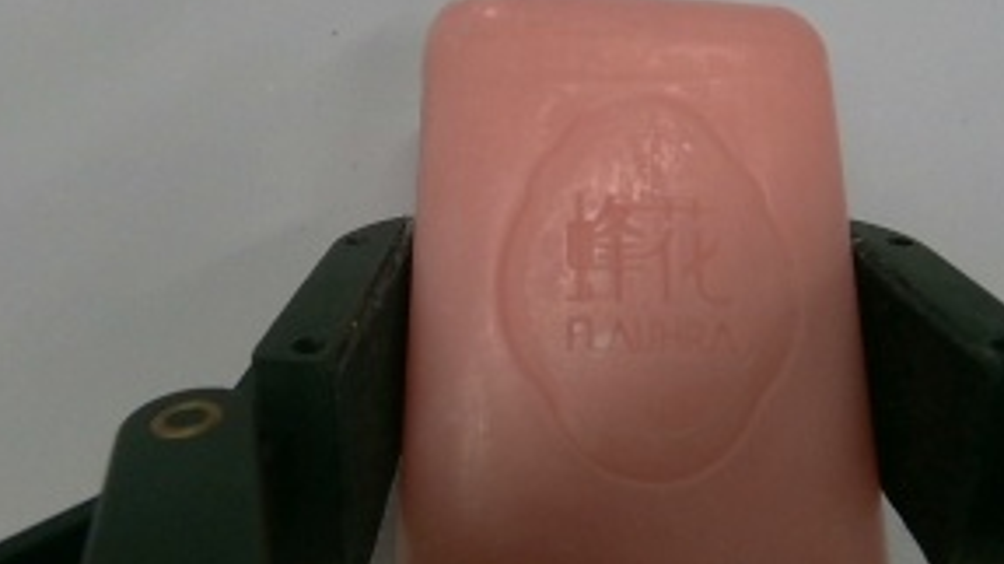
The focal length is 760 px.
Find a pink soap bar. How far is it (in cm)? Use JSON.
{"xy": [638, 488], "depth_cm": 7.7}
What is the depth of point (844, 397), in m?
0.082
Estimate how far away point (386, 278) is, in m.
0.082
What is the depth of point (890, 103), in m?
0.126
